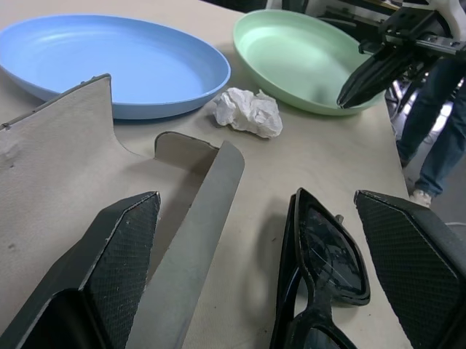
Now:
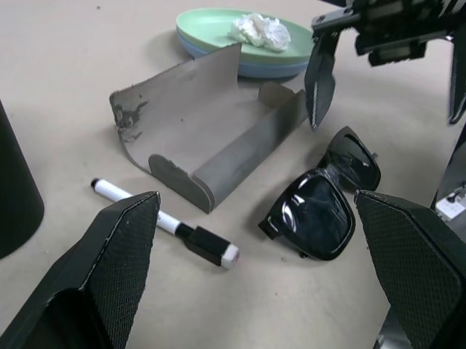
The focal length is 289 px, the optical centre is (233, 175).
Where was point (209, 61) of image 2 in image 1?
[51, 118]
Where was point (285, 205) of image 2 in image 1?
out of view
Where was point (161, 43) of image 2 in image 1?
out of view
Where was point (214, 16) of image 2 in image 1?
[60, 24]
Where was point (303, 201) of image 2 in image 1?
out of view
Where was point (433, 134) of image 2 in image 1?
[376, 162]
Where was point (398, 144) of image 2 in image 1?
[352, 187]
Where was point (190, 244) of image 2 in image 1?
out of view
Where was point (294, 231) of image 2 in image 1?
out of view
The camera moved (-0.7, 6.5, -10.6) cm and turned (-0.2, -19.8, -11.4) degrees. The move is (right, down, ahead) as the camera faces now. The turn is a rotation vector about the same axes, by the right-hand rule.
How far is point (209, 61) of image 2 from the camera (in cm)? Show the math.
Match in image 1: (51, 118)
Lens distortion: small
Corrected for the turn = (51, 118) rotated by (0.2, 19.8, 11.4) degrees = (181, 103)
Disparity in y = 103 - 61 = 42 px
Pixels from centre = 103 - 175 = -72 px
Depth = (focal length * move down - pixels from centre * move ahead) / disparity = (289 * 6.5 - (-72) * (-10.6)) / 42 = (1878.5 - 763.2) / 42 = 1115.3 / 42 = 26.6 cm
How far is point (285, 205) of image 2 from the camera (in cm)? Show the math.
Match in image 1: out of view, so can't triangulate
Depth ~ 18.1 cm
